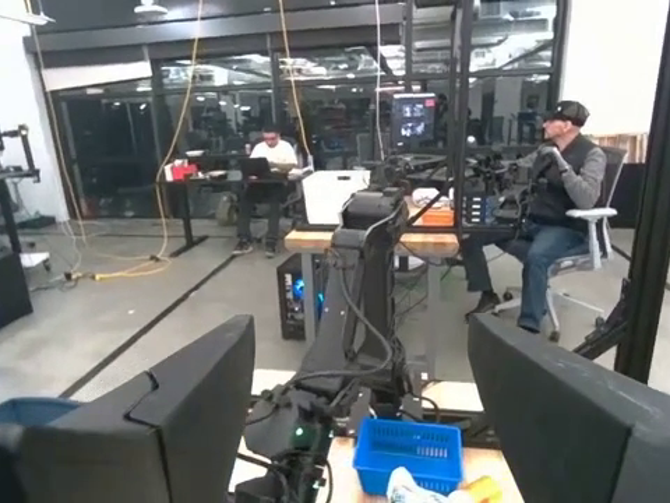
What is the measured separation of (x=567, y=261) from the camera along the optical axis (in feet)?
8.870

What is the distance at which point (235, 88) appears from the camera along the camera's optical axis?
469.0 centimetres

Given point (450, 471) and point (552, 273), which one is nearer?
point (450, 471)

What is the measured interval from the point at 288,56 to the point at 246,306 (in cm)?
262.6

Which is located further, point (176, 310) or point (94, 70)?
point (94, 70)

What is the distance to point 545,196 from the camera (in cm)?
259.1

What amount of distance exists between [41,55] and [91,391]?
14.248 feet

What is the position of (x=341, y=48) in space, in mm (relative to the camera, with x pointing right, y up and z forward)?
(58, 1981, 4417)

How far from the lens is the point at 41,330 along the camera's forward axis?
3066 mm

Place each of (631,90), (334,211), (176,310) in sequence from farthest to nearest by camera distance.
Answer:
(631,90), (176,310), (334,211)

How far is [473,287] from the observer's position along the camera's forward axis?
3251 mm

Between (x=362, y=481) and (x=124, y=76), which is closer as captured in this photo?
(x=362, y=481)

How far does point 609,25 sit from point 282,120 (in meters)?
2.962

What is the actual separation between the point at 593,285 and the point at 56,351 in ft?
12.360

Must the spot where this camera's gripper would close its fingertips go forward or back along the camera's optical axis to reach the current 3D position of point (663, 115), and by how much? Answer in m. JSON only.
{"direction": "forward", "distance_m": 0.461}

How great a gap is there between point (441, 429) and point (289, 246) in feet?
4.977

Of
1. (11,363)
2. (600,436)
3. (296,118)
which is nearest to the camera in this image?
(600,436)

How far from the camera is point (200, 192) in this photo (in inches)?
199.16

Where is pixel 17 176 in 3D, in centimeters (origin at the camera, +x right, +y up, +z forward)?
(-259.8, 61.1, 361.8)

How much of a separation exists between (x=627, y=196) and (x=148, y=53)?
4.786 metres

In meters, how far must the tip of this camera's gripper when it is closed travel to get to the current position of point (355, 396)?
0.473

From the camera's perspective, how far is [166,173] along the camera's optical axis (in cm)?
438.3

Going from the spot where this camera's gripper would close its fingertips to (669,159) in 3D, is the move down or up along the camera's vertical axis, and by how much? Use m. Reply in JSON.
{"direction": "up", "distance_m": 0.137}

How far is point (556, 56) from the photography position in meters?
3.844

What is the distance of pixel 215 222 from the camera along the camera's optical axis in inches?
202.51

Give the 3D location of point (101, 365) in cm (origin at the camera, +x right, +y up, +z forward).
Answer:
(-137.5, -66.8, 260.8)

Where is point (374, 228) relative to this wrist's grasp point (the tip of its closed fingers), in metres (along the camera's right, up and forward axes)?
(0.045, 0.051, 0.498)
